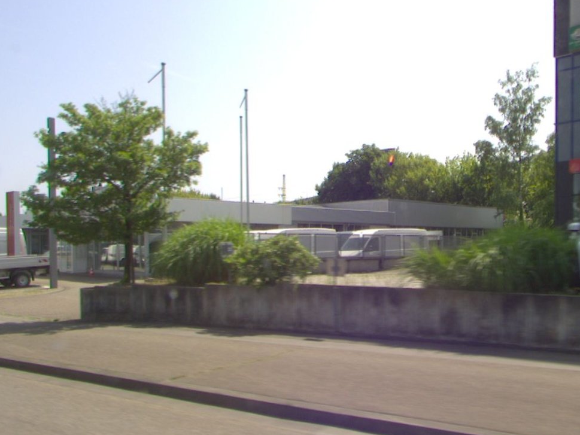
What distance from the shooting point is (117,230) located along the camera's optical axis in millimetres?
14749

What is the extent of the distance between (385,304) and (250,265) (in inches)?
137

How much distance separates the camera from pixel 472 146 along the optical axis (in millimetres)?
58810

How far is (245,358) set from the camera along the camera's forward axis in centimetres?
823

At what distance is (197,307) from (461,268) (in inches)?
236

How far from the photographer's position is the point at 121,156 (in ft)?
44.7

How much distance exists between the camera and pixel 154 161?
15386 mm

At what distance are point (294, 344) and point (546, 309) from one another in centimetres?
398

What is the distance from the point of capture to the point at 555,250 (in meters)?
9.54

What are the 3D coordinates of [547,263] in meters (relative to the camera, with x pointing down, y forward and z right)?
(0.74, 9.41, 4.31)

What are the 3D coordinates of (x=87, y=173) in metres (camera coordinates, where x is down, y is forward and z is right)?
(-0.94, 14.26, -4.62)

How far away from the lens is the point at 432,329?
9318 mm

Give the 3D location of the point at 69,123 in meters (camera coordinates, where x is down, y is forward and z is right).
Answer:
(-2.20, 15.38, -5.37)

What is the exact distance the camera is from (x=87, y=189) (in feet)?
55.7

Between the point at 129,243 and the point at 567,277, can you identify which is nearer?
the point at 567,277

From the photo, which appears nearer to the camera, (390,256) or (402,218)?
(390,256)

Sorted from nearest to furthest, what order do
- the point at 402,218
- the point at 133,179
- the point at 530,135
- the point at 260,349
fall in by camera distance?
the point at 260,349
the point at 133,179
the point at 402,218
the point at 530,135

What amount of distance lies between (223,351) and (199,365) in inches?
47.0

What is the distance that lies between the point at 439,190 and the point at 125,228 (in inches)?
2384

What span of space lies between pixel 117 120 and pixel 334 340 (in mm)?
8024

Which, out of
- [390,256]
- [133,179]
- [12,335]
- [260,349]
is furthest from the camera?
[390,256]

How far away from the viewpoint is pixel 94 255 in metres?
38.8

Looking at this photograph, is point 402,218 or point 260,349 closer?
point 260,349
